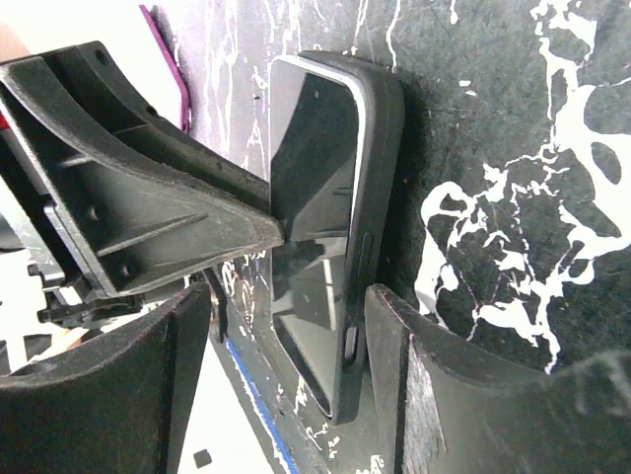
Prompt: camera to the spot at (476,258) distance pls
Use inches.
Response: I'd say 5.0 in.

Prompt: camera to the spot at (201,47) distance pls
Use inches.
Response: I'd say 12.0 in.

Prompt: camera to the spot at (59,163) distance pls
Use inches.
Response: I'd say 6.5 in.

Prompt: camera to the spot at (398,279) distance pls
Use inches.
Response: I'd say 6.4 in.

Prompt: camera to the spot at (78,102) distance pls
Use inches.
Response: I'd say 7.2 in.

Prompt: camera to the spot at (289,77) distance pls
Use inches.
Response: I'd say 6.3 in.

